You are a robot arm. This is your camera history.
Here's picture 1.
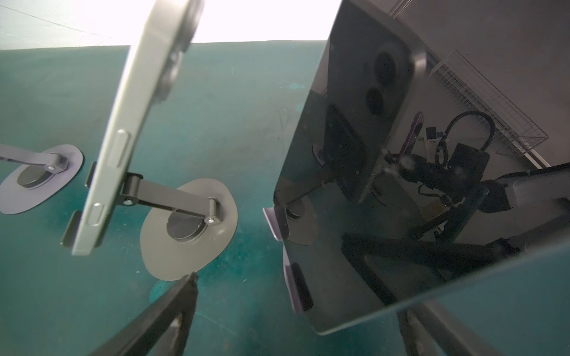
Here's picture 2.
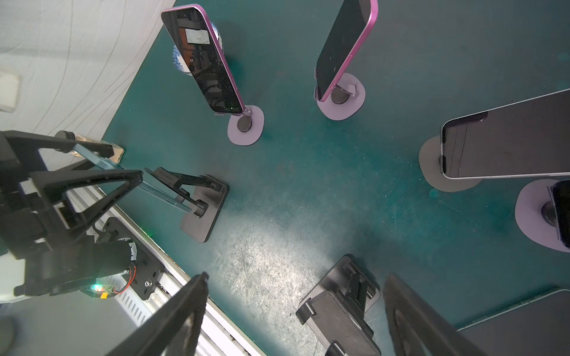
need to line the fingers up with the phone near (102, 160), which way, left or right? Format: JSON {"result": "left"}
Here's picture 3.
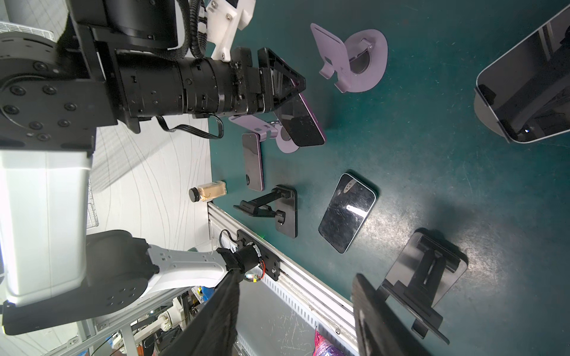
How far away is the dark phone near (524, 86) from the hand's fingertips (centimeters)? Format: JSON {"result_cm": 24.5}
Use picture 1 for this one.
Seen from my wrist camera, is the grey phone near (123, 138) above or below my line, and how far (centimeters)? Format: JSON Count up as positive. {"up_cm": 6.7}
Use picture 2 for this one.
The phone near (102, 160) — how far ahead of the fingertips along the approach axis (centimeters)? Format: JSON {"result_cm": 12.2}
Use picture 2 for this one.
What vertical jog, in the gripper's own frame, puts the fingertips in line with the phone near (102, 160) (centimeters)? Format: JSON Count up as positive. {"up_cm": 0.9}
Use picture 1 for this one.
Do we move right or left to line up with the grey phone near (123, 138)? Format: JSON {"result": "left"}
